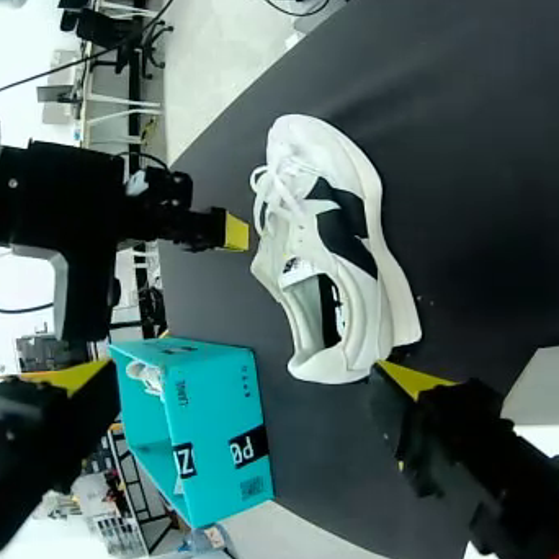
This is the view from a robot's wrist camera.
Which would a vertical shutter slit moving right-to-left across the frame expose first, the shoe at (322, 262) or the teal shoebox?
The shoe
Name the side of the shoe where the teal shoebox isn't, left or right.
Right
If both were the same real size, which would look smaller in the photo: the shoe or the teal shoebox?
The teal shoebox
